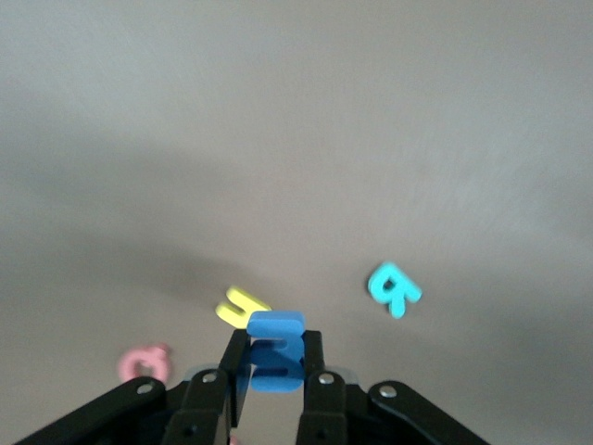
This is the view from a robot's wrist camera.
Input: What distance is there between the blue foam letter at pixel column 275, row 352 and the yellow letter at pixel column 242, row 304 in m?
Output: 0.11 metres.
Input: camera to the yellow letter at pixel column 242, row 304 distance pls
(Unit: m)
Output: 0.25 metres.
Input: Is the blue foam letter at pixel column 275, row 352 at less than 0.3 metres from the camera?
Output: Yes.
Input: Quick one: pixel column 407, row 97 nearer the lens than pixel column 505, row 401?
Output: Yes.
Input: What's the distance from my viewpoint to pixel column 248, row 146 in m?
Output: 0.24 metres.
Input: How far does the camera sit from pixel column 132, row 32 in m?
Output: 0.23 metres.
